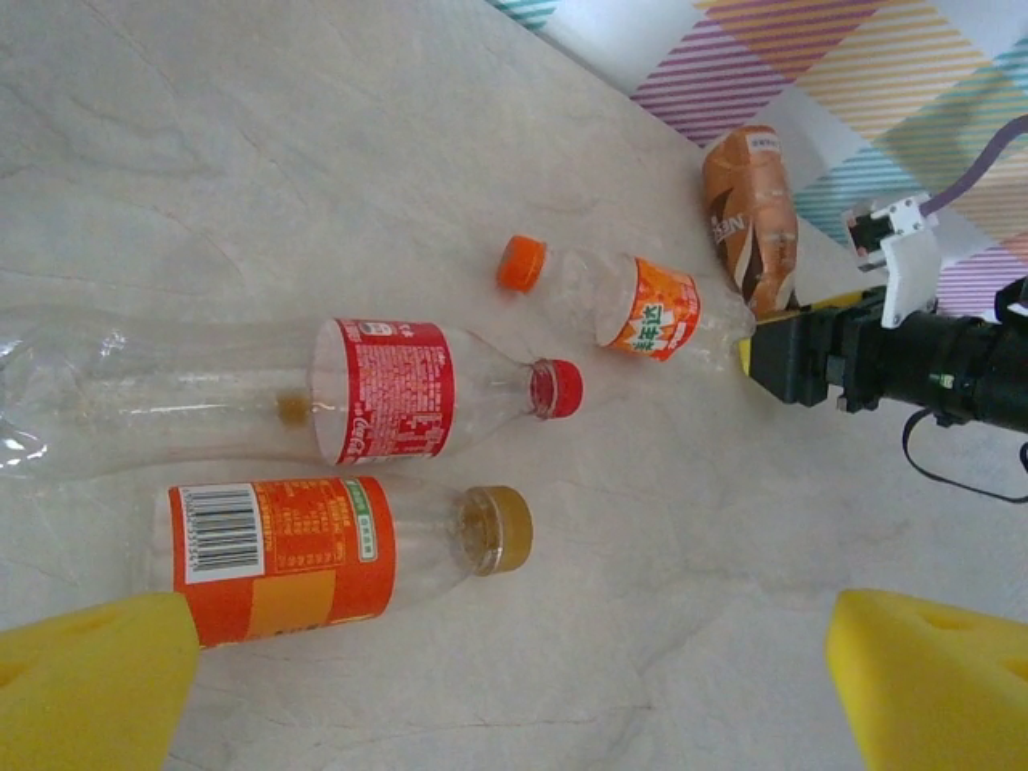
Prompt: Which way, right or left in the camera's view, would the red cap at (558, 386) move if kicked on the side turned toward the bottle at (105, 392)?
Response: right

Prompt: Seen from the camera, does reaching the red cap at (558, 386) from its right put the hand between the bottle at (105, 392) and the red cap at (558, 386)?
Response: no

